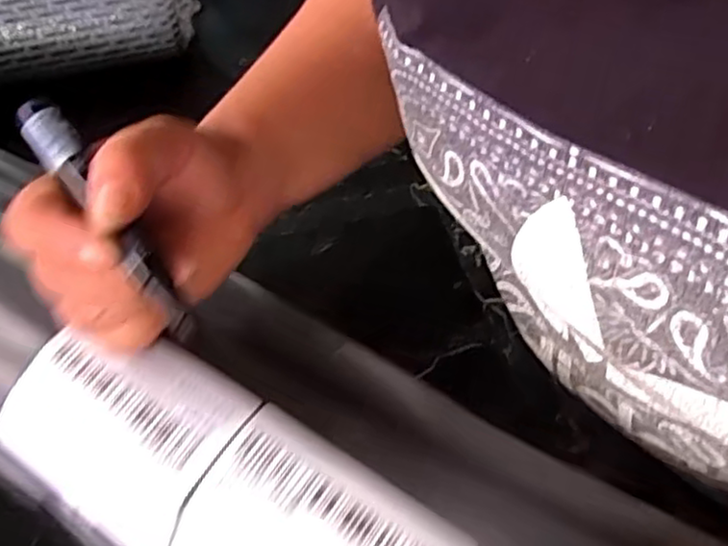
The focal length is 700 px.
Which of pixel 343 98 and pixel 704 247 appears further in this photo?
pixel 343 98

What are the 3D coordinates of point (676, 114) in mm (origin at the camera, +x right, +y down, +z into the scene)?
(84, -42, 178)

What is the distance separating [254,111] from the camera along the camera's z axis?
1.146 ft

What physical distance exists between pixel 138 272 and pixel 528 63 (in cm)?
15.5

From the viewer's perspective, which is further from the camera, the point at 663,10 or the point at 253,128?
the point at 253,128

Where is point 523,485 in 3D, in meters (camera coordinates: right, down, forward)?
(0.070, 0.090, 0.312)

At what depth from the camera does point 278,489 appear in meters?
0.27

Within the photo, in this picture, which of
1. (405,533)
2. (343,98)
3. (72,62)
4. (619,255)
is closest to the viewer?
(619,255)

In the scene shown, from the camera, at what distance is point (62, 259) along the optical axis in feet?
0.86

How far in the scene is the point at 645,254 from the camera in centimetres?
20.4

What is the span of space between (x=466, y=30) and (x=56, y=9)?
0.47 m

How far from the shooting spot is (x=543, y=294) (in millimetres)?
263

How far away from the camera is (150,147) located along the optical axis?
10.75 inches

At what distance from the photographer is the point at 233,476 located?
0.918 ft

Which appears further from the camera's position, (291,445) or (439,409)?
(439,409)

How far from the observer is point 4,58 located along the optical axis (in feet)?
1.88

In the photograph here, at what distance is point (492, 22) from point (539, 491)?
0.20 m

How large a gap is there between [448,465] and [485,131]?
16.0cm

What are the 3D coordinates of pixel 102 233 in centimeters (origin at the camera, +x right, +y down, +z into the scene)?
(-9.4, -1.5, 25.5)

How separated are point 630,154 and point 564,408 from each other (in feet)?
0.76

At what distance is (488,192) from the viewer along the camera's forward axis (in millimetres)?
251

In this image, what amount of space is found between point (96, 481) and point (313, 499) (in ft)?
0.32

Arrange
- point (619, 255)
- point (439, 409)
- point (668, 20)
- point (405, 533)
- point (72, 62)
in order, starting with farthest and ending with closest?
point (72, 62) → point (439, 409) → point (405, 533) → point (619, 255) → point (668, 20)
